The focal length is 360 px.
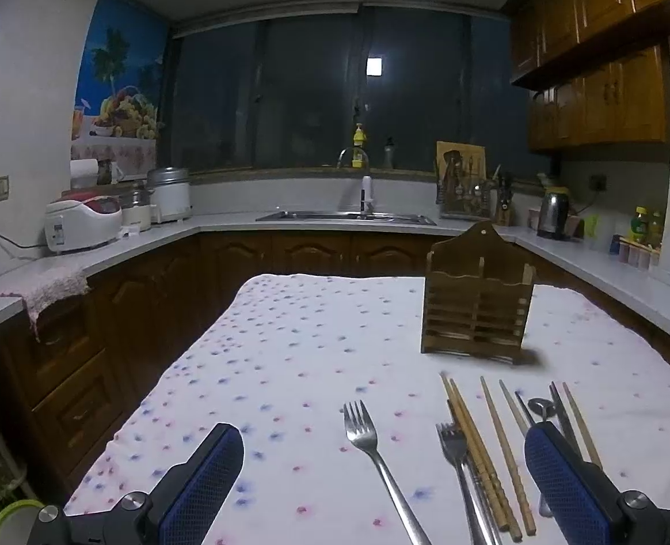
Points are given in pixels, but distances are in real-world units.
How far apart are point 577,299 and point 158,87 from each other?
262.8 centimetres

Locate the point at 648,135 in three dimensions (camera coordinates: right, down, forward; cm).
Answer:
(99.5, -51.6, 76.4)

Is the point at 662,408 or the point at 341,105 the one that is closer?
the point at 662,408

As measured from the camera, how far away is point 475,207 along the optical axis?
179.0 cm

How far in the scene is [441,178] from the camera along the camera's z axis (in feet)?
5.752

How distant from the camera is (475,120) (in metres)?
1.964

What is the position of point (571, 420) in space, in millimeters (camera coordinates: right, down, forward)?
(261, 158, 304)

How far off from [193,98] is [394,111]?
53.65 inches

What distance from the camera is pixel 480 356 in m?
0.459

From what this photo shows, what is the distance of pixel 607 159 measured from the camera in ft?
4.444

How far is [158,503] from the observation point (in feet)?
0.207

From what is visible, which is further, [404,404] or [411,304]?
[411,304]

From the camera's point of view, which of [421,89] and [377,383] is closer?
[377,383]

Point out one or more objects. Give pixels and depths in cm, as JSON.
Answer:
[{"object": "lone fork", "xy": [388, 477], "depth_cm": 25.7}]

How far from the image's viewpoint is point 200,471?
0.254 feet

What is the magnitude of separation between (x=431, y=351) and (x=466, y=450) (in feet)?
0.678

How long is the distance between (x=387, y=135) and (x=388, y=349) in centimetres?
184.4

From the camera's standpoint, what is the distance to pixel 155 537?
0.178 feet
